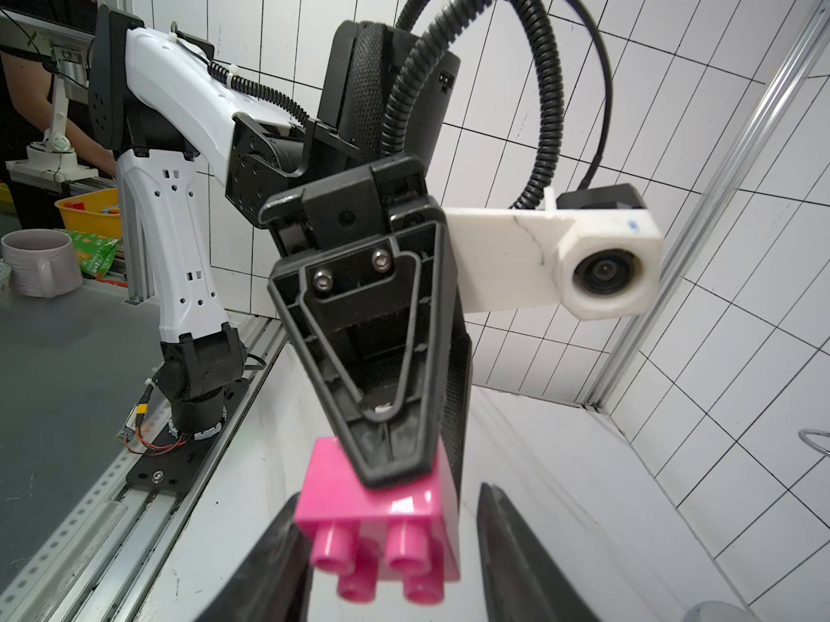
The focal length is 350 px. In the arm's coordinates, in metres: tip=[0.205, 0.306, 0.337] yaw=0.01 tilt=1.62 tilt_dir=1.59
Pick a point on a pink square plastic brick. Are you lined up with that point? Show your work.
Pink square plastic brick: at (382, 534)
Where the gripper would land, going straight down: (397, 509)
Gap right in the picture ~ -0.006 m
Gap up in the picture ~ -0.014 m
Picture right, in the arm's axes = (cos(yaw), sin(yaw)) = (cos(0.01), sin(0.01)) = (1.000, 0.010)
Picture up, in the arm's axes = (-sin(yaw), cos(yaw)) = (-0.010, 1.000)
Move = gap right * picture right + gap up * picture up = -0.006 * (1.000, 0.010) + (-0.014) * (-0.010, 1.000) = (-0.006, -0.014) m
Goal = tip + move = (0.205, 0.306) + (-0.006, -0.014) = (0.199, 0.292) m
Distance to move = sqrt((-0.006)**2 + (-0.014)**2) = 0.015 m
Lined up (within 0.02 m)? 0.015 < 0.02, so yes
